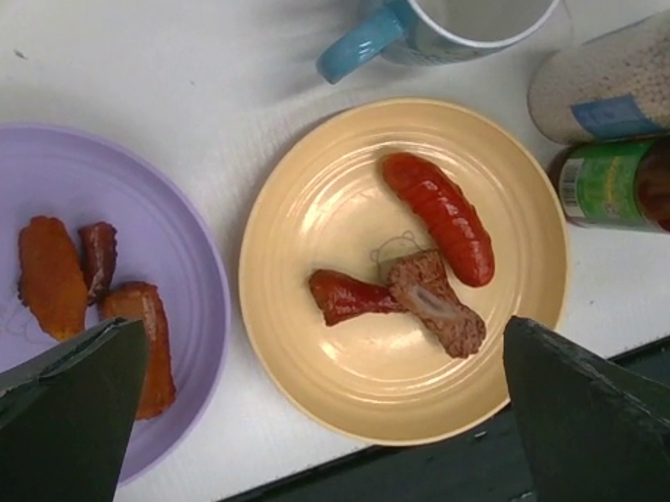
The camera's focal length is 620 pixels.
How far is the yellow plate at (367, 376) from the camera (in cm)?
35.5
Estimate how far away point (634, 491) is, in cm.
8.5
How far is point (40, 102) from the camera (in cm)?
32.8
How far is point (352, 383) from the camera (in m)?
0.368
